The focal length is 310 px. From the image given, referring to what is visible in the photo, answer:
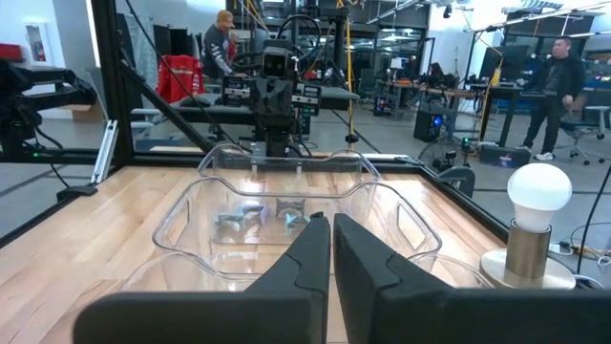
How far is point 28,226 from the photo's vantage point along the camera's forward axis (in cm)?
46.1

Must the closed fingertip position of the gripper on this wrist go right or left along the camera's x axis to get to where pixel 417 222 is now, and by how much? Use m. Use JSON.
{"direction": "right", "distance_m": 0.107}

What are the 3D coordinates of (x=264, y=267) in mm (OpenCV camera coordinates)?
(-51, 121, 400)

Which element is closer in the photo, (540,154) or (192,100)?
(192,100)

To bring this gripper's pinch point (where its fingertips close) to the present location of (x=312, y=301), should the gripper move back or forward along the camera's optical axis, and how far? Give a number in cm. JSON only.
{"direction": "back", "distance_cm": 7.4}

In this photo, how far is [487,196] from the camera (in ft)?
8.38

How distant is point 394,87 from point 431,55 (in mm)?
654

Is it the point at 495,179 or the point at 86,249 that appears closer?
the point at 86,249

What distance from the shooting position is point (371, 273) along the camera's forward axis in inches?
2.58

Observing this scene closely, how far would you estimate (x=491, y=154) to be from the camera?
11.264 ft

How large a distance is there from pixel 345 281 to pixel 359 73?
502.0 cm

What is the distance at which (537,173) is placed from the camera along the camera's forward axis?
348 mm

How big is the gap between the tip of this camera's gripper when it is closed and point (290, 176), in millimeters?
595

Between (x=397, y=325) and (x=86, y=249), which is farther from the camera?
(x=86, y=249)

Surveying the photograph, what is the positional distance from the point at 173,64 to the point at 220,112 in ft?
7.94

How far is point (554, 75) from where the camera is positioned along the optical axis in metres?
3.21

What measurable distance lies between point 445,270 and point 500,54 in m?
3.85

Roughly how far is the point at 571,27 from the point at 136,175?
18.643ft

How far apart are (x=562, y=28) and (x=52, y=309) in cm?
576.4

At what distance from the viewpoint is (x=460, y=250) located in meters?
0.46

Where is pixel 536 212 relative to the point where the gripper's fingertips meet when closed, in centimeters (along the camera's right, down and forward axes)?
(25.0, 2.5, 23.4)

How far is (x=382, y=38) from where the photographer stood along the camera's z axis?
459.7 cm

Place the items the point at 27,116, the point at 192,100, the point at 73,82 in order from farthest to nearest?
the point at 192,100, the point at 73,82, the point at 27,116

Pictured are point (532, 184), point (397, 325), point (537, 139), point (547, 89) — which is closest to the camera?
point (397, 325)

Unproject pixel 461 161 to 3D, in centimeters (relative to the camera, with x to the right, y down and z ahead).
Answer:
(124.7, -9.4, 243.6)

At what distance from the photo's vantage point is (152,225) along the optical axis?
48.5 centimetres

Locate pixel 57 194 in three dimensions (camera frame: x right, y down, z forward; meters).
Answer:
(-0.457, 0.038, 0.567)
